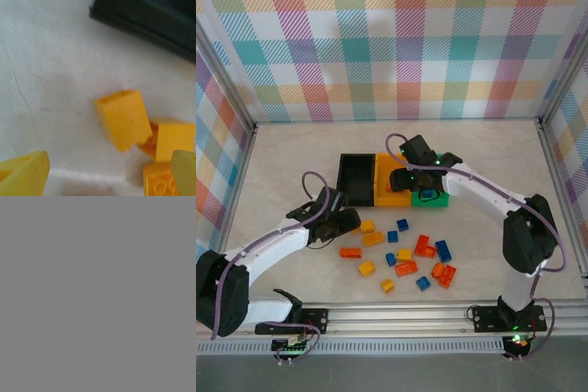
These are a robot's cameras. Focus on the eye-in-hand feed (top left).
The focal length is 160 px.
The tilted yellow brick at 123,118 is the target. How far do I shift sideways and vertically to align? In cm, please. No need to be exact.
1 to the right, 1 up
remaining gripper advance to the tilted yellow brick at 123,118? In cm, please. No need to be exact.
3
